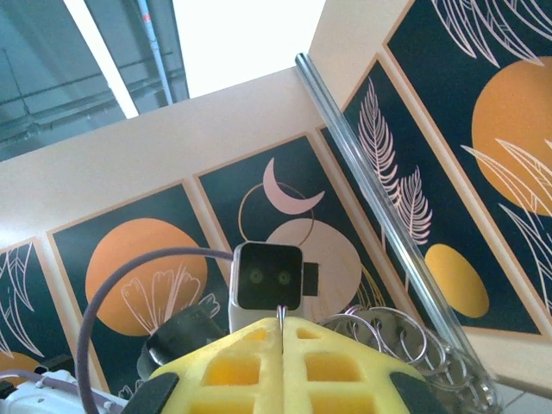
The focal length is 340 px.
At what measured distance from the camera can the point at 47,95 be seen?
8.825 feet

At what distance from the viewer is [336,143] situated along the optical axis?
92.1 cm

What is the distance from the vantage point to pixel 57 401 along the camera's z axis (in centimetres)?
33.2

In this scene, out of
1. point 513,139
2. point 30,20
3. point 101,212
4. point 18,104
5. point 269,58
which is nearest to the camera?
point 513,139

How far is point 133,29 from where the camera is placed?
254.4cm

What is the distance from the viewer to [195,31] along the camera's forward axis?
79.80 inches

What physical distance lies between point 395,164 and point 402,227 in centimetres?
16.8

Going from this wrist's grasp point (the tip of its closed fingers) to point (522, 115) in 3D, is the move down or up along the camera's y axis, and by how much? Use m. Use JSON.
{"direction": "up", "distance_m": 0.171}

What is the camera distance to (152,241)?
0.788 meters

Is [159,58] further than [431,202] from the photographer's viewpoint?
Yes

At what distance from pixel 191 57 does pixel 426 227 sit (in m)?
2.115

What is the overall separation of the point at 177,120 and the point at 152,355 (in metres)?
0.718

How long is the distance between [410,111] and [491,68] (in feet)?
0.631

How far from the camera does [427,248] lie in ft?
2.662

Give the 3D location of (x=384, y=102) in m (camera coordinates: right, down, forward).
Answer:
(0.237, -0.237, 0.741)

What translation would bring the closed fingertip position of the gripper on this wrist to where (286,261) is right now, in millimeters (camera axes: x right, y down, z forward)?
(5, -1, 127)

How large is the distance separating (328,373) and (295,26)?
1054mm

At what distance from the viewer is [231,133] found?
88.2 centimetres

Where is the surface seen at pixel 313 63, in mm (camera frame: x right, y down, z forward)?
(105, -409, 942)

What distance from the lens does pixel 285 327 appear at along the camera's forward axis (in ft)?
0.270

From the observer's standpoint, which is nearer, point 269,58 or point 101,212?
point 101,212

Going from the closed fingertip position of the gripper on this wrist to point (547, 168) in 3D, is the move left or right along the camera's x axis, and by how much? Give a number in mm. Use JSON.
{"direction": "right", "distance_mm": 384}

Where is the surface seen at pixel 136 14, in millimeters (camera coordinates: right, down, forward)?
(-997, -1407, 2419)

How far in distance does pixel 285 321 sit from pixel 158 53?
2678 millimetres

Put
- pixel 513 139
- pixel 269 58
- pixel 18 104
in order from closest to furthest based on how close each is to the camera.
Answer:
pixel 513 139 → pixel 269 58 → pixel 18 104

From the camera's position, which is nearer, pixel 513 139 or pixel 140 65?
pixel 513 139

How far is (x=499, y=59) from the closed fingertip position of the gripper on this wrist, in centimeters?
55.9
